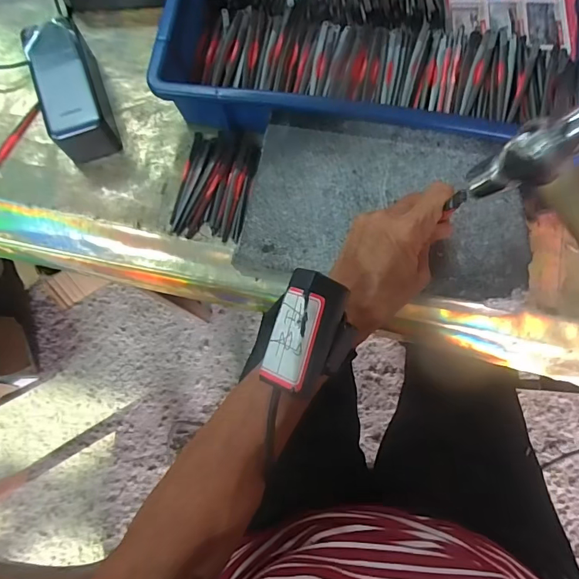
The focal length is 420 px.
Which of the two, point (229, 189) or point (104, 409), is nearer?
point (229, 189)

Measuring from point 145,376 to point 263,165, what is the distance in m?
0.68

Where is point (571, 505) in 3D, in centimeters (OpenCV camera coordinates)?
(58.1, 44.7, 85.9)

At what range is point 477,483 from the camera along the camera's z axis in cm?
41.3

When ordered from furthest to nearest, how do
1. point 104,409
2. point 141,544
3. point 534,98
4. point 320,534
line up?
1. point 104,409
2. point 534,98
3. point 320,534
4. point 141,544

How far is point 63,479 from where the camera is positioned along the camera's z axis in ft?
2.83

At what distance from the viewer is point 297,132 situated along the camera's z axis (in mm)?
376

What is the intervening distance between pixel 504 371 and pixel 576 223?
30.7cm

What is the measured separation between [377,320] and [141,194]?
280 mm

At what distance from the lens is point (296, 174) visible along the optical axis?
1.213 ft

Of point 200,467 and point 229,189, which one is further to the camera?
point 229,189

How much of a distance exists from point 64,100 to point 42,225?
4.91 inches

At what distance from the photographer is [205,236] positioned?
418 mm

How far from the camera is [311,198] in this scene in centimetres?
36.5

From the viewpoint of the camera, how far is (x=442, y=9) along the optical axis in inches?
17.54

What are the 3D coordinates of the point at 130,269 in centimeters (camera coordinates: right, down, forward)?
(-16.8, -2.1, 43.8)

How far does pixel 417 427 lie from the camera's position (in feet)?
1.51

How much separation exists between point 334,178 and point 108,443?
78.8 centimetres

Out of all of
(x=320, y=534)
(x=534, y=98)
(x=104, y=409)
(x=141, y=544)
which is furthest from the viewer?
(x=104, y=409)

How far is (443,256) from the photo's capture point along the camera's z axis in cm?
35.4

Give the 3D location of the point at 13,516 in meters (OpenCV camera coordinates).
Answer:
(-0.563, 0.462, 0.848)

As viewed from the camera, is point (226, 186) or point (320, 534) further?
point (226, 186)

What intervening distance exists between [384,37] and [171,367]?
0.74 meters
